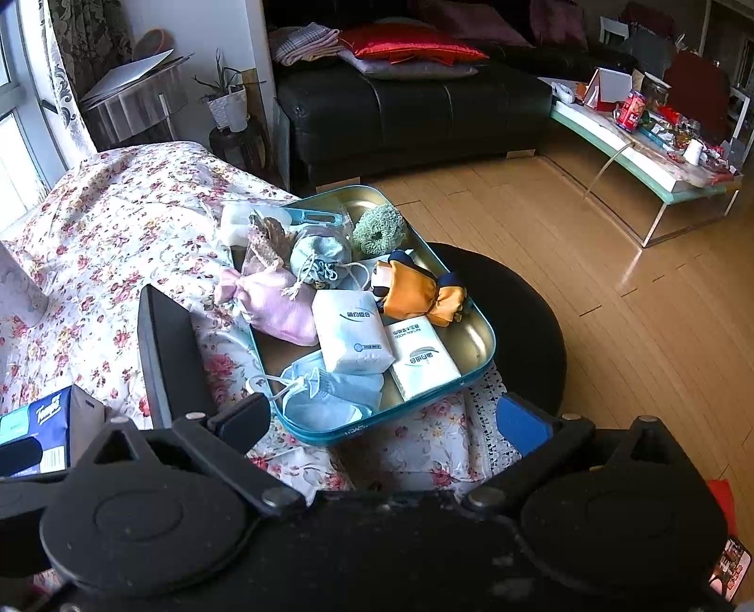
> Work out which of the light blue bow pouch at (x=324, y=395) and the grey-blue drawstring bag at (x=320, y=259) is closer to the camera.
The light blue bow pouch
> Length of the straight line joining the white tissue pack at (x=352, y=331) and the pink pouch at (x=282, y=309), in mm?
67 mm
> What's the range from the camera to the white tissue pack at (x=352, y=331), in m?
0.280 m
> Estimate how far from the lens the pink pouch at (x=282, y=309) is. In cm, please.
29.5 cm
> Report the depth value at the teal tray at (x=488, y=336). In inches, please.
12.4 in
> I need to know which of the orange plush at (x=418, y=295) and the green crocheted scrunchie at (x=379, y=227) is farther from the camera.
The green crocheted scrunchie
